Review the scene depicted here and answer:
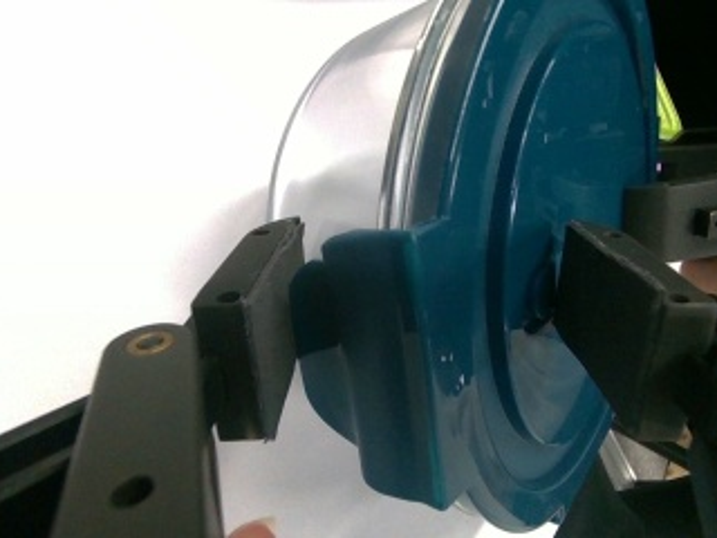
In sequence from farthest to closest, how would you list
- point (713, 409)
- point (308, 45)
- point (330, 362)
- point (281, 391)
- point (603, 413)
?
1. point (308, 45)
2. point (603, 413)
3. point (330, 362)
4. point (281, 391)
5. point (713, 409)

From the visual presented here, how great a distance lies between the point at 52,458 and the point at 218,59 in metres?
0.148

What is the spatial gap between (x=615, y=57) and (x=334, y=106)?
0.082m

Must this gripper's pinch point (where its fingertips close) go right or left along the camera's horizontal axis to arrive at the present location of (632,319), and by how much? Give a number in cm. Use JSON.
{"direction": "right", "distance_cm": 3.3}

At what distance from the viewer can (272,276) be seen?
0.089 m

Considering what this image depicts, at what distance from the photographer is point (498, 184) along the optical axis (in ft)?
0.309

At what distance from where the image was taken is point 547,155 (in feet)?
0.349

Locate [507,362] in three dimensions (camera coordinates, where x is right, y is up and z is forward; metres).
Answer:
(0.032, -0.020, 0.100)

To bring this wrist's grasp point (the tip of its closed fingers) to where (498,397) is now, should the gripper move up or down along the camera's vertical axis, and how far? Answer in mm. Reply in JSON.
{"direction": "down", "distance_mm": 34}

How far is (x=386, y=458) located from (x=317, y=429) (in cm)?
6.6

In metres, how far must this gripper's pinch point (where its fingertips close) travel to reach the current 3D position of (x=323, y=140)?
0.056

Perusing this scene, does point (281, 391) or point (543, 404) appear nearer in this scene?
point (281, 391)

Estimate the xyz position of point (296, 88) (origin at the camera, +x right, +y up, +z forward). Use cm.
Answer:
(-2.4, 7.2, 19.6)

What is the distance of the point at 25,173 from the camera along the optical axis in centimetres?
13.0

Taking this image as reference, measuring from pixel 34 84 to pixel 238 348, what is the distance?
4.37 inches

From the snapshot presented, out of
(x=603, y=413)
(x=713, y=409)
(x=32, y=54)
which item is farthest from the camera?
(x=603, y=413)

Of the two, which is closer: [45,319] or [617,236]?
[617,236]

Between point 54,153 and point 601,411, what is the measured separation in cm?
18.7

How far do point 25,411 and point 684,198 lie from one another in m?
0.177

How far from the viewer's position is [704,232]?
13.1 cm

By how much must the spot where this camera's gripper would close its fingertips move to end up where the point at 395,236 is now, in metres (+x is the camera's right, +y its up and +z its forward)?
(-0.008, 0.001, -0.027)

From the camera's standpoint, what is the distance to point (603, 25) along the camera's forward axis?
4.81 inches

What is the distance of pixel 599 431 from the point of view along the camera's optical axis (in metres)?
0.163

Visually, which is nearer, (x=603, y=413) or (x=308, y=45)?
(x=603, y=413)

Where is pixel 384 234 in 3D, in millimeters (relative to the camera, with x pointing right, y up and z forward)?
(4, 6, 81)

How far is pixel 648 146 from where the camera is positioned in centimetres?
16.5

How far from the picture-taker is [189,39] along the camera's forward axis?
0.173 meters
